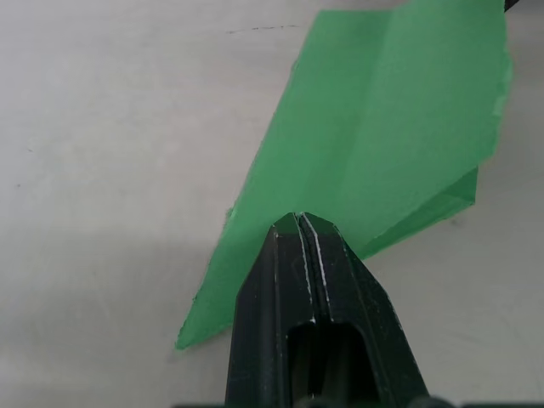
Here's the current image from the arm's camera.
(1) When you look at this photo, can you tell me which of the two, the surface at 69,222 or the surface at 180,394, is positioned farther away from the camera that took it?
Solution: surface at 69,222
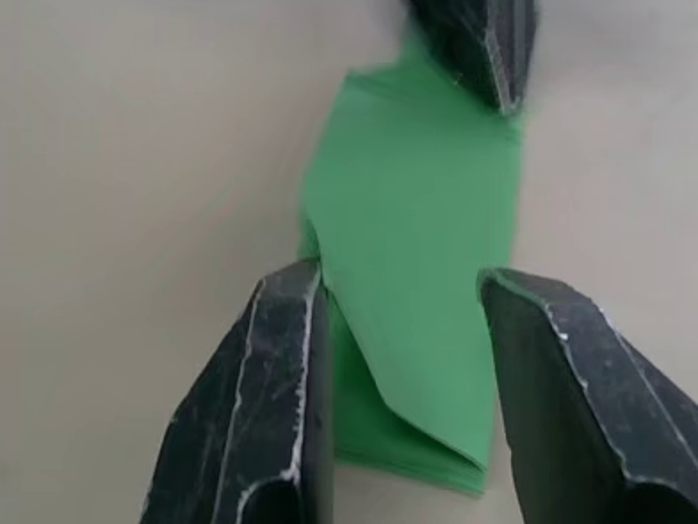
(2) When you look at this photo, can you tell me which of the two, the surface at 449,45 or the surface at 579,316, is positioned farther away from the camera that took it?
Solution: surface at 449,45
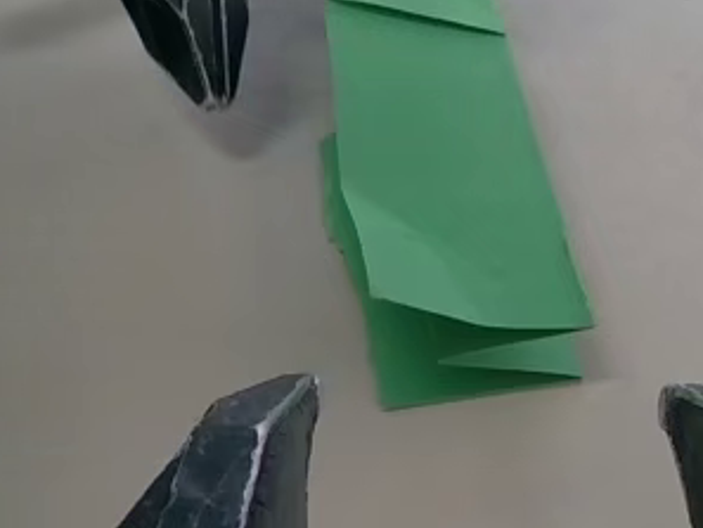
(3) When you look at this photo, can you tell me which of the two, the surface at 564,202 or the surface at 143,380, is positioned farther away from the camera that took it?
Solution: surface at 564,202
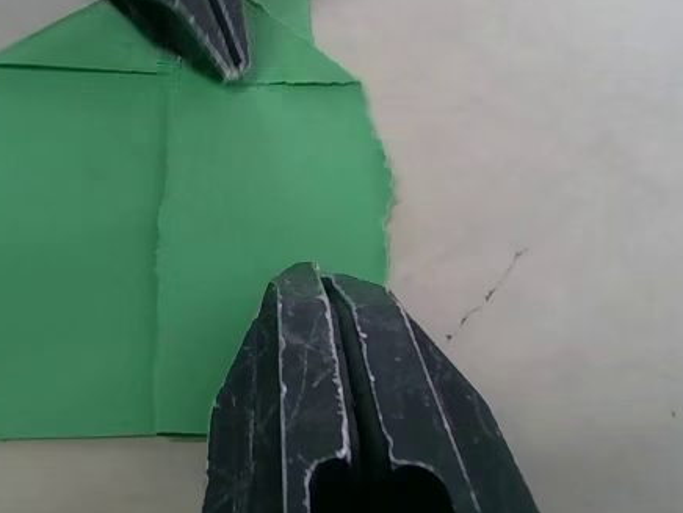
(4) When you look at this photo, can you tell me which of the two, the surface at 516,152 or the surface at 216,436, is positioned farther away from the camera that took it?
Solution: surface at 516,152
